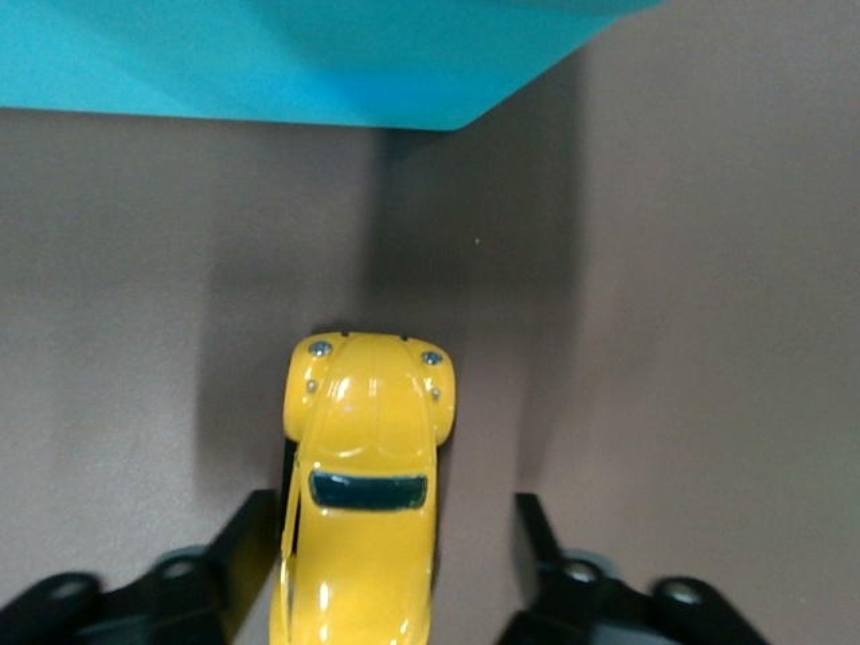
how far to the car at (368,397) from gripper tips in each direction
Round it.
Left 1 centimeter / up 4 centimeters / back 2 centimeters
